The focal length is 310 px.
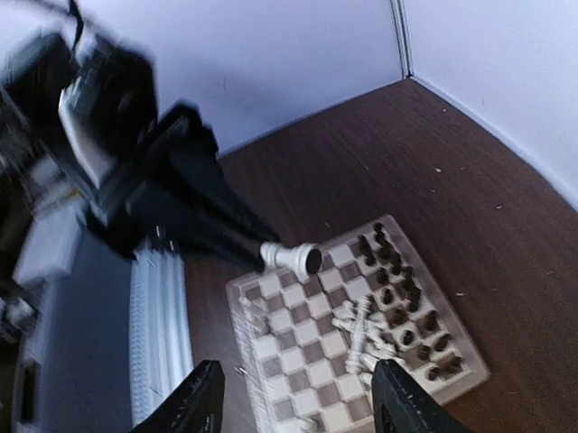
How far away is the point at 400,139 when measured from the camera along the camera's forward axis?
0.620 metres

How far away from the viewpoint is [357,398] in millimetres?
313

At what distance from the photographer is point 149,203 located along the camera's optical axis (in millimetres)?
148

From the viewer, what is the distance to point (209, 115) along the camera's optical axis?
0.762 meters

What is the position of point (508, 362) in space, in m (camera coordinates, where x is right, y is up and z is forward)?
(0.275, -0.189, 0.291)

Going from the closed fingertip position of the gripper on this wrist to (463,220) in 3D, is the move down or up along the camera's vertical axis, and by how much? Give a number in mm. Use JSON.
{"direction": "up", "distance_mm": 44}

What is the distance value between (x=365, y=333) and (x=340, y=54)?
70.4 cm

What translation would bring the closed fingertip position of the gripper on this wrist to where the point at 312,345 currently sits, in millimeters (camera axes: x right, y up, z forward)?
(24, -117, 282)

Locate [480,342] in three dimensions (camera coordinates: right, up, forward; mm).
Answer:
(244, -167, 323)

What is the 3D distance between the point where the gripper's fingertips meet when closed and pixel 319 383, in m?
0.293

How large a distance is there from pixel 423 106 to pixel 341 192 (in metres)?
0.336

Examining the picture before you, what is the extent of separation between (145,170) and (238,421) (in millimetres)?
365

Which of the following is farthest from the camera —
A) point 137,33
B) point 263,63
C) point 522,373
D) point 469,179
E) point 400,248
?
point 263,63

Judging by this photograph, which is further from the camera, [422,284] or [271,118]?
[271,118]

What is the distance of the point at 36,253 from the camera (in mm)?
728

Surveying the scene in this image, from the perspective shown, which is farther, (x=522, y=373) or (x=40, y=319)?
(x=40, y=319)

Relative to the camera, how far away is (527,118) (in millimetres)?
454

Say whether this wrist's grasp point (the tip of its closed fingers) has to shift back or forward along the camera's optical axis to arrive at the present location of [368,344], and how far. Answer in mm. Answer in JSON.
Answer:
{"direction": "forward", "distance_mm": 261}

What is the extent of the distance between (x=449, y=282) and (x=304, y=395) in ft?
0.824

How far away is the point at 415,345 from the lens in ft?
1.089

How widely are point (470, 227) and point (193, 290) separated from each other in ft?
1.594

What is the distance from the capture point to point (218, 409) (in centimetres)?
8.1

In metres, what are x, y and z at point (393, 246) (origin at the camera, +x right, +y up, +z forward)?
(0.147, -0.048, 0.433)

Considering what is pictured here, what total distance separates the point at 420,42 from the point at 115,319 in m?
0.995

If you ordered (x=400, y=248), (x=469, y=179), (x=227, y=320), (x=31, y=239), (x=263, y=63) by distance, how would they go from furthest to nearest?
(x=31, y=239) → (x=263, y=63) → (x=469, y=179) → (x=227, y=320) → (x=400, y=248)

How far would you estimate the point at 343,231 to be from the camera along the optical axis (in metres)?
0.511

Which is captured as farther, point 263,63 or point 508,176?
point 263,63
